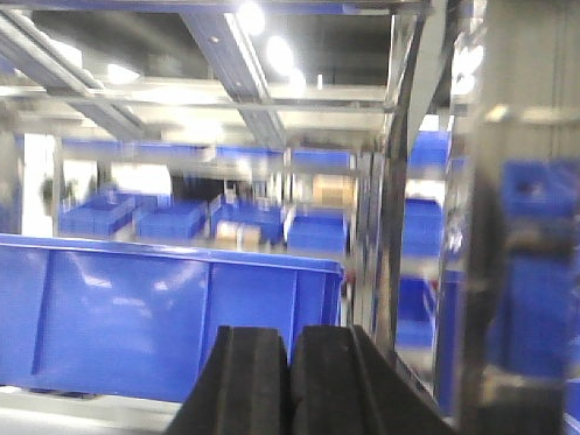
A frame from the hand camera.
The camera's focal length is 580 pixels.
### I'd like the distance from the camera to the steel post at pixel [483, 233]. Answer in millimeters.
The depth is 236 millimeters.

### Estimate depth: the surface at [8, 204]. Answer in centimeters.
The surface at [8, 204] sits about 96.7 centimeters away.

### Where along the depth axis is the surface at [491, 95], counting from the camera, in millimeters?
It's about 224 millimeters away.

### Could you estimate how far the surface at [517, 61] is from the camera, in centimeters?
Around 22.0 centimeters.

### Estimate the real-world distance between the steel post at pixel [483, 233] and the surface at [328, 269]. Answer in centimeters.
Estimated: 40.9 centimeters.

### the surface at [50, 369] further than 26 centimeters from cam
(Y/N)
Y

